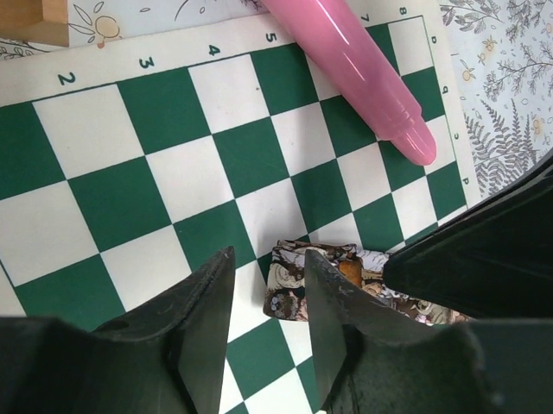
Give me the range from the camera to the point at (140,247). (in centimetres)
18.3 cm

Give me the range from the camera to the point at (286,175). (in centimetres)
22.1 cm

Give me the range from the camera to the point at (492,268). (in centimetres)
14.3 cm

